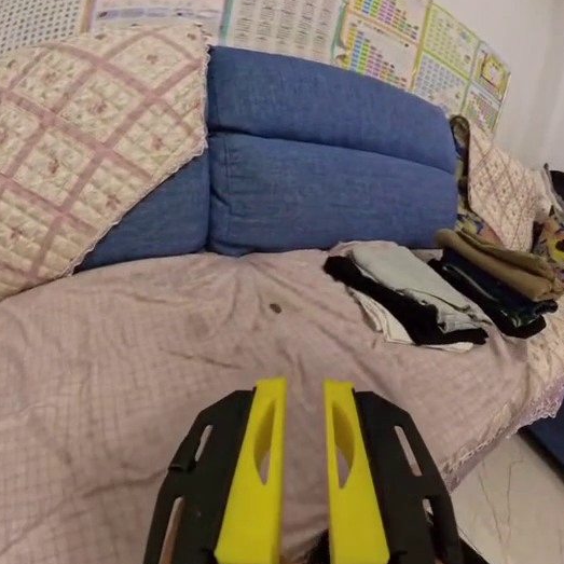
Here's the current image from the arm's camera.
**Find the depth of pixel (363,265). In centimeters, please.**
132.2

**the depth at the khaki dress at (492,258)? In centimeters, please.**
133.2

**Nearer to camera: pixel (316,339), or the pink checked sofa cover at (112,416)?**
pink checked sofa cover at (112,416)

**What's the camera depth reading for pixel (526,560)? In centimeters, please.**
77.3

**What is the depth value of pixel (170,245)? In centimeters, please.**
123.3

